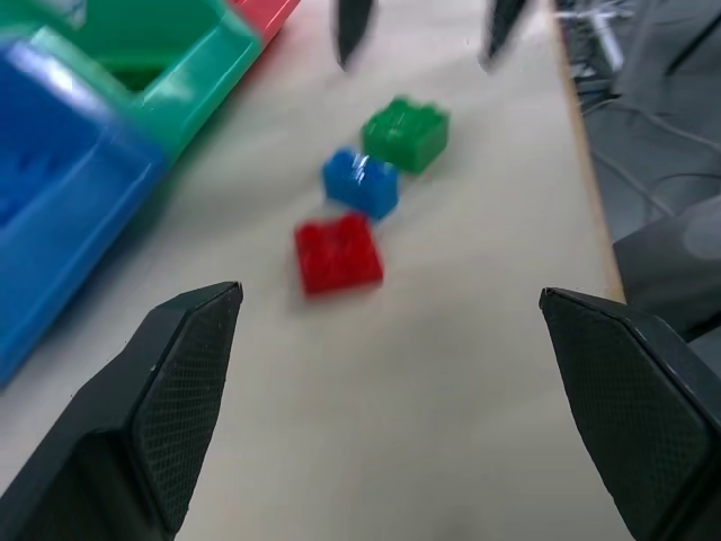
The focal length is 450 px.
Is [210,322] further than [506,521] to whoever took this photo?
No

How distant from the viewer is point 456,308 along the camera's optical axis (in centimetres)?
16.6

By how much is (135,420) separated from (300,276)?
0.424 ft

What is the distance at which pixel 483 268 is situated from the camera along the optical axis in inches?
6.99

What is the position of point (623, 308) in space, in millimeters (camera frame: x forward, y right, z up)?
(81, 48, -7)

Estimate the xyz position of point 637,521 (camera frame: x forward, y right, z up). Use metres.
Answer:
(0.068, 0.043, -0.039)

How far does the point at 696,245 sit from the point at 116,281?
1.273 ft

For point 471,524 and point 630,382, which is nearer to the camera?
point 630,382

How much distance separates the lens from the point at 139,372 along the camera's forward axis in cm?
6.3

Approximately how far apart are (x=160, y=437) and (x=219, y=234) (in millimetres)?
155

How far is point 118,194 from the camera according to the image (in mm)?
176

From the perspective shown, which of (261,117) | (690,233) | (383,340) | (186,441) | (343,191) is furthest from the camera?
(690,233)

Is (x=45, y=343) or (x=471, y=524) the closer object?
(x=471, y=524)

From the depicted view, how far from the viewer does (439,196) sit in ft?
0.691

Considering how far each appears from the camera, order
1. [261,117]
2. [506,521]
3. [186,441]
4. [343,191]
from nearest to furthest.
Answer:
[186,441] → [506,521] → [343,191] → [261,117]

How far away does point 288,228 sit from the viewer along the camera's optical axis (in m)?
0.206

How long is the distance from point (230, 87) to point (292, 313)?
14.4 centimetres

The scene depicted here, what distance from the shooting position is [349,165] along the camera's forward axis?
0.200 metres

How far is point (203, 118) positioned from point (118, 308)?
0.334ft

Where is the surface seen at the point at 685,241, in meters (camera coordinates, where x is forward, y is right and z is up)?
(0.340, 0.252, 0.024)

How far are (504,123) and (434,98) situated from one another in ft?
0.156

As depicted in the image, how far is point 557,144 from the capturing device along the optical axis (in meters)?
0.228

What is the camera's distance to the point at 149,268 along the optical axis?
7.71 inches
